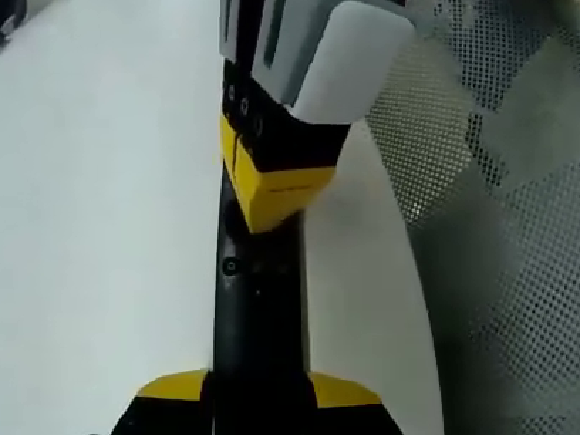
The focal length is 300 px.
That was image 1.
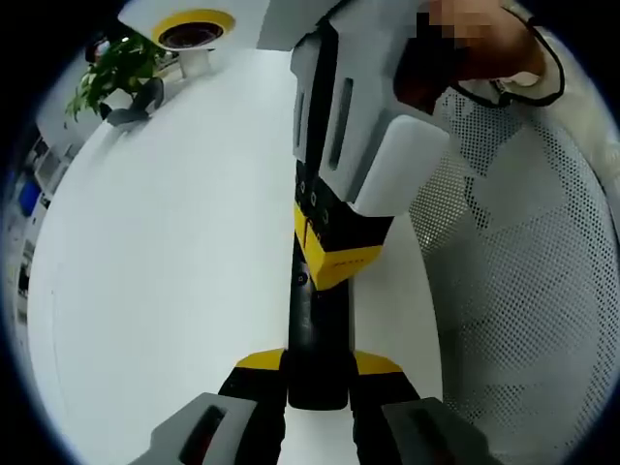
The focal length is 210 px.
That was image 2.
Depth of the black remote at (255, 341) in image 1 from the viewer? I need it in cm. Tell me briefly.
It's about 11.8 centimetres away.
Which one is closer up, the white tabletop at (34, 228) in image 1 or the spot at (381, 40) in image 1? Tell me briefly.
Should be the spot at (381, 40) in image 1.
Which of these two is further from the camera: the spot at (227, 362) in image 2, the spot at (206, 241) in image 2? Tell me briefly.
The spot at (206, 241) in image 2.
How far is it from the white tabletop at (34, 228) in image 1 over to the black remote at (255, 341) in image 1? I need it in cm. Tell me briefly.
Somewhere around 15.1 centimetres.
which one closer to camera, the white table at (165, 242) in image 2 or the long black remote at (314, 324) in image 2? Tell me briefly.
Should be the long black remote.
